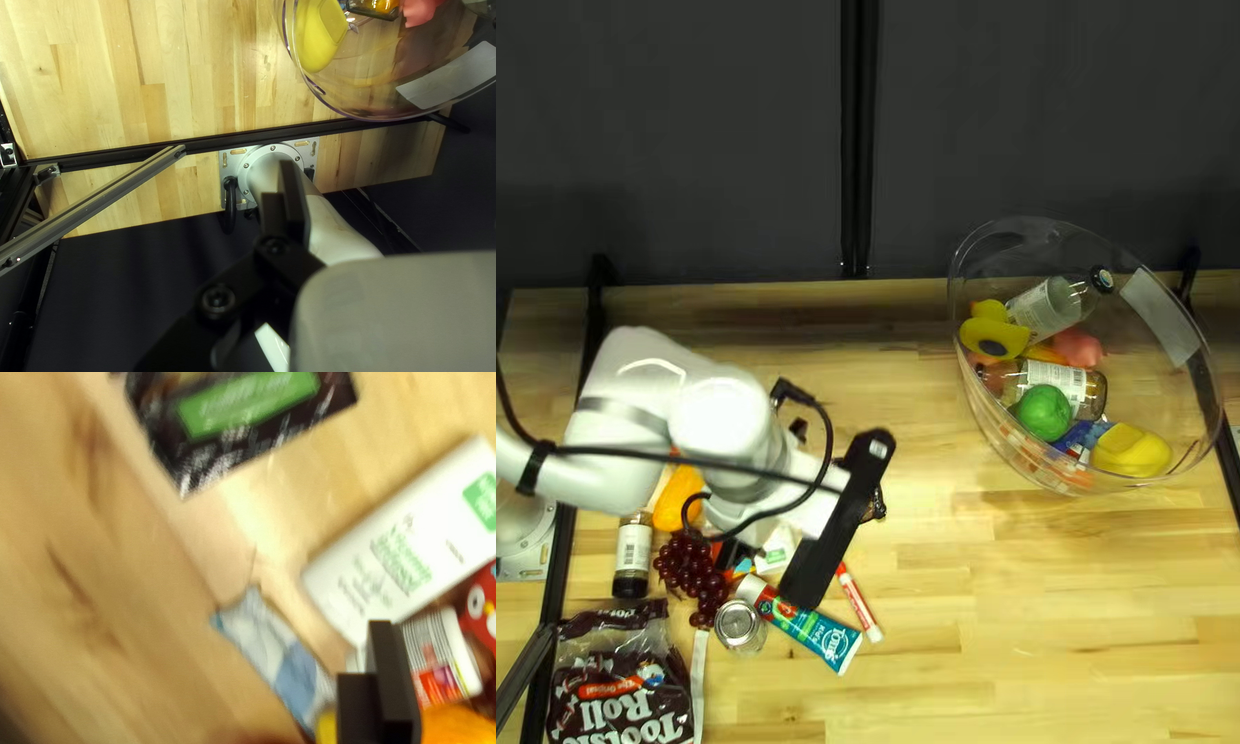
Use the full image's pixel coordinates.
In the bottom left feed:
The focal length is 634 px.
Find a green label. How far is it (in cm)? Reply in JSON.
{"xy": [490, 500], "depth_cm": 30.1}
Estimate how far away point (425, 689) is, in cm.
33.6
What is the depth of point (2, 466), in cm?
34.5
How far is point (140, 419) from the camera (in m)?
0.31
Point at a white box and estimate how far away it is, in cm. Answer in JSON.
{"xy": [344, 582], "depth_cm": 33.1}
